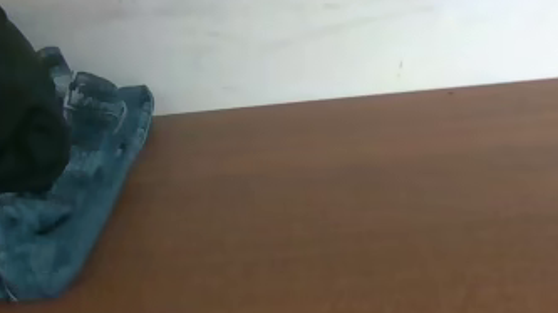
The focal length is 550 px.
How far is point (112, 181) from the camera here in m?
0.467

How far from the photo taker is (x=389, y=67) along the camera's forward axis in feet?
2.025

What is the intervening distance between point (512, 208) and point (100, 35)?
443mm

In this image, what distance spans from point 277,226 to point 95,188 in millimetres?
152

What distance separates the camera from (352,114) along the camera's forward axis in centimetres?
58.7

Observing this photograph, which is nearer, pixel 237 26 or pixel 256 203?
pixel 256 203

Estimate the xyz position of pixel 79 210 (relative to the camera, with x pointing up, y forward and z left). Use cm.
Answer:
(-4.1, 41.5, 15.3)

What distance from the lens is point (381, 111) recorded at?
1.935 ft

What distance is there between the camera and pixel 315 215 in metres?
0.431

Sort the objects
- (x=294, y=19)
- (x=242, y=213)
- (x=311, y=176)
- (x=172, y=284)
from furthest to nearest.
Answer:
(x=294, y=19), (x=311, y=176), (x=242, y=213), (x=172, y=284)

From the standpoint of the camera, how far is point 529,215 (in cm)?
40.6

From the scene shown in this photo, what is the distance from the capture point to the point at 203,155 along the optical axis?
1.752ft

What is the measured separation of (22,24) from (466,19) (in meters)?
0.477

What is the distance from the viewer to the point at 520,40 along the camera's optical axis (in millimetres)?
608

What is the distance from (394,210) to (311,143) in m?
0.136

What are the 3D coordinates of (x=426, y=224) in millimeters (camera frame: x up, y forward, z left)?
(-51, 406, -110)

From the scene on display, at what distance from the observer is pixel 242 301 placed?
1.151 feet

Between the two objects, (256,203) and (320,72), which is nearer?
(256,203)

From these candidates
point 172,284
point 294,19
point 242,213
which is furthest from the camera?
point 294,19

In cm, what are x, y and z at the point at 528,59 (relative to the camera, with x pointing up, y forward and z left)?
(11.0, 61.8, -28.2)

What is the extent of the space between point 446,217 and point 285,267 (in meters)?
0.132

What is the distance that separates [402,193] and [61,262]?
0.874 feet
